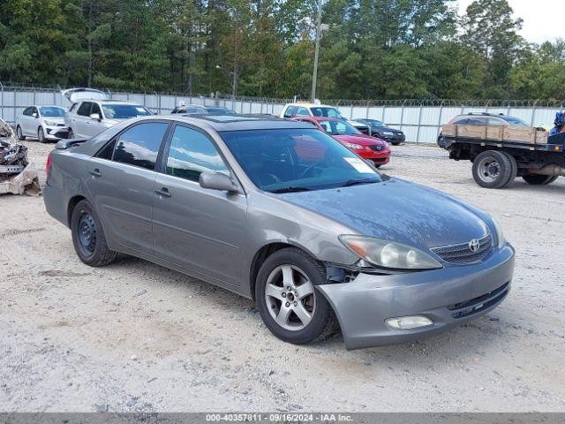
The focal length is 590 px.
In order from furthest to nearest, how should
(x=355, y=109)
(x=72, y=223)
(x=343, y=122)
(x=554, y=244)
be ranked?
1. (x=355, y=109)
2. (x=343, y=122)
3. (x=554, y=244)
4. (x=72, y=223)

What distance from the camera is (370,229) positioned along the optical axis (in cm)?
383

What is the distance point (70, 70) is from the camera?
4950 centimetres

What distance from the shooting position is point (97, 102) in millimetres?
17406

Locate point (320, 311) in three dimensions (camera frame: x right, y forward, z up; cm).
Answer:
(25, 385, -65)

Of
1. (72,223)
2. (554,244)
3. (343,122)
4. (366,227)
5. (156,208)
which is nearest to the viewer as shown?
(366,227)

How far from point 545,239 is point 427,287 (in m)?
5.00

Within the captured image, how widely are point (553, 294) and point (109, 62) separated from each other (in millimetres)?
51676

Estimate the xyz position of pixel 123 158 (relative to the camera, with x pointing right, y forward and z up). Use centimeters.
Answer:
(-149, 551, 50)

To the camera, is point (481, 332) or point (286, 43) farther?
point (286, 43)

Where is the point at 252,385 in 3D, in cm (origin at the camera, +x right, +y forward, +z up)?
(-18, 358, -105)

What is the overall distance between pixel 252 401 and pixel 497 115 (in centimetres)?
2145

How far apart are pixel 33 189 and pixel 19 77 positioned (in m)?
40.5

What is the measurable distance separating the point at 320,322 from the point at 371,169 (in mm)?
1876

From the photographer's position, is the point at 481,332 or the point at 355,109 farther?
the point at 355,109

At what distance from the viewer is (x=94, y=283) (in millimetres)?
5473

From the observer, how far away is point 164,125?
523 centimetres

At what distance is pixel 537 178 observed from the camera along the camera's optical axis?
45.6 ft

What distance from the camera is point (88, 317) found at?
4609 mm

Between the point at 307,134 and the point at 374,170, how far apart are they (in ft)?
2.25

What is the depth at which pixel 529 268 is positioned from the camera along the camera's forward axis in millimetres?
6281

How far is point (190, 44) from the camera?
5694 cm

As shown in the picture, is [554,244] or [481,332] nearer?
[481,332]
